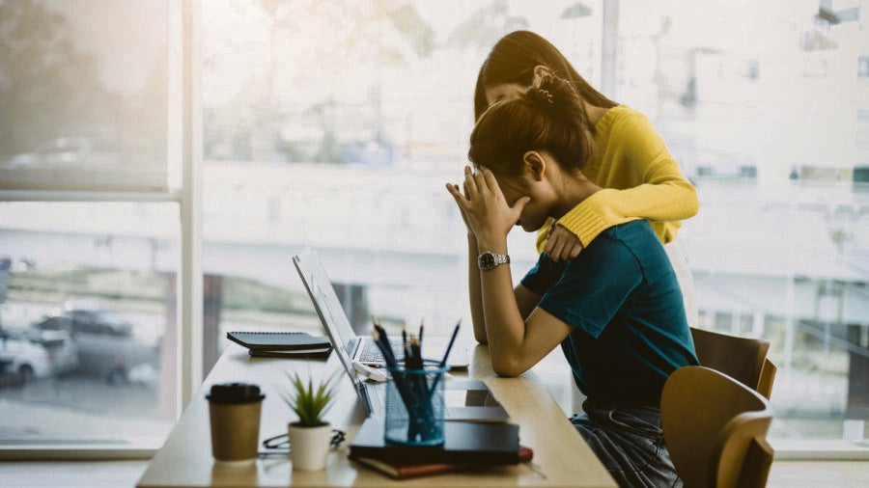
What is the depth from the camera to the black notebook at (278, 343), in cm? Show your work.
Opposite edges: (232, 341), (330, 341)
True span parallel to the image plane ≈ 23.6 cm
Span in pixels = 330 - 232 = 98 px
Focal length ≈ 810 px
Distance = focal length × true span / span in pixels = 810 × 23.6 / 98 = 195.1 cm
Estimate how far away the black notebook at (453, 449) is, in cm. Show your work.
Opposite edges: (353, 438), (520, 445)
True span parallel to the image plane ≈ 22.0 cm
Span in pixels = √((520 - 353)² + (445 - 438)²) = 167 px
Distance = focal length × true span / span in pixels = 810 × 22.0 / 167 = 106.7 cm
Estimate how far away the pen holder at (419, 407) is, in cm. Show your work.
Opposite edges: (414, 369), (414, 447)
True span parallel to the image plane ≈ 10.6 cm
Span in pixels = 447 - 369 = 78 px
Distance = focal length × true span / span in pixels = 810 × 10.6 / 78 = 110.1 cm
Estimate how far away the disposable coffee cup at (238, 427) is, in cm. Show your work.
Opposite edges: (235, 382), (235, 462)
True span parallel to the image plane ≈ 10.7 cm
Span in pixels = 462 - 382 = 80 px
Distance = focal length × true span / span in pixels = 810 × 10.7 / 80 = 108.3 cm
